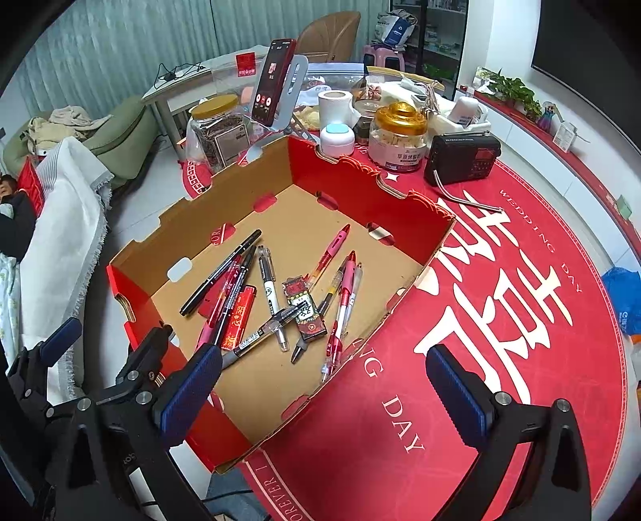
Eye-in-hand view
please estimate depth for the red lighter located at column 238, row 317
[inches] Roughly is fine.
10
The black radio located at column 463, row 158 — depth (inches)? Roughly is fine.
13
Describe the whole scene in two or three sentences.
An open cardboard box with red sides sits on a round red surface printed with white characters, and it holds a loose pile of pens. Jars, a black device with a display and other small items are crowded behind it. The background shows a living space with a green chair, a white-draped seat and pale green curtains, while dark gripper jaws reach in from the bottom corners.
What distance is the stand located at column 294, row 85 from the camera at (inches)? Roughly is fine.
11
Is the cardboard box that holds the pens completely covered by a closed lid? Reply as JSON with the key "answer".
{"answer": "no"}
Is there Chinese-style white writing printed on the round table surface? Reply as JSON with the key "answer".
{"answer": "yes"}
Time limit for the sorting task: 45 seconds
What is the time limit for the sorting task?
45 seconds
